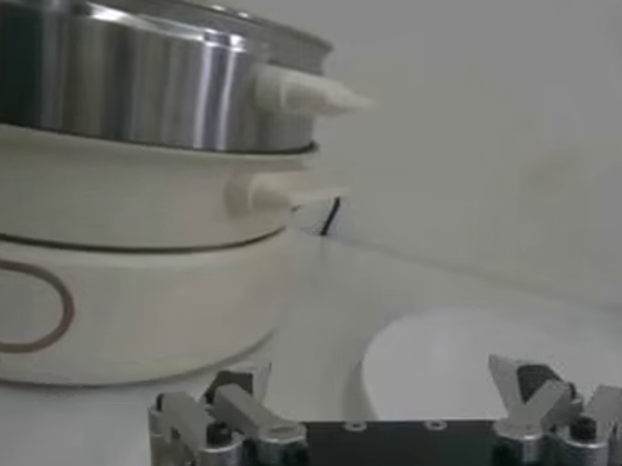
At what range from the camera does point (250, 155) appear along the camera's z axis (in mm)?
322

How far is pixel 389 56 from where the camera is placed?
0.659 metres

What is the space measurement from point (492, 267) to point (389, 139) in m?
0.204

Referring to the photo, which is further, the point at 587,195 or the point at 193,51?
the point at 587,195

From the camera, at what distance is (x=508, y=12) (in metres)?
0.607

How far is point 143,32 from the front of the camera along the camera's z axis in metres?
0.274

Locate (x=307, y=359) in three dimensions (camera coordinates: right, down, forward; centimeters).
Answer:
(-0.2, 9.3, 41.1)

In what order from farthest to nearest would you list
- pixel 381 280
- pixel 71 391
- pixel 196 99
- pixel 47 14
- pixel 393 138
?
pixel 393 138 > pixel 381 280 > pixel 71 391 > pixel 196 99 > pixel 47 14

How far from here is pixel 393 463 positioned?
145mm

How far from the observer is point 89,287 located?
307mm

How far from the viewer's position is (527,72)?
2.016ft

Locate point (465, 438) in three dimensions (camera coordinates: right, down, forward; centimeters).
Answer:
(4.4, 5.8, 15.4)

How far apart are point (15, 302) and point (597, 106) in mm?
589

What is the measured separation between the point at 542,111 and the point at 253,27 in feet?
1.426

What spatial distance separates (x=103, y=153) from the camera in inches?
11.26

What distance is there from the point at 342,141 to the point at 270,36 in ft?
1.273

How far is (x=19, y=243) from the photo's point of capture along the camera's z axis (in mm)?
299

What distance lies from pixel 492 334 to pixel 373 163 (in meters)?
0.289

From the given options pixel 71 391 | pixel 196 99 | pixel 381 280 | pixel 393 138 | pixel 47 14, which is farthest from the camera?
pixel 393 138

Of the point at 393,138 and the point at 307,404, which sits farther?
the point at 393,138

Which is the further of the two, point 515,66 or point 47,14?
point 515,66

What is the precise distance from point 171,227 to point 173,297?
4.2 cm

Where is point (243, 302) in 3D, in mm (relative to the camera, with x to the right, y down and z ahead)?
(-43, 46, 370)
